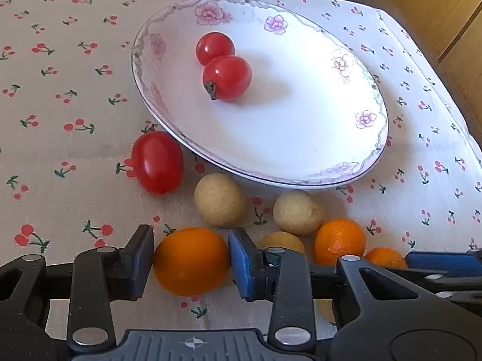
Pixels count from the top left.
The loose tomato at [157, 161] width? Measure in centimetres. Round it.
3
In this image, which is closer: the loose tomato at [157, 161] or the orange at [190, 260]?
orange
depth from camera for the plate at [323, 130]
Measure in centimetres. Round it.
24
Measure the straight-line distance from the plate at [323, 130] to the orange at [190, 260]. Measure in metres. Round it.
0.15
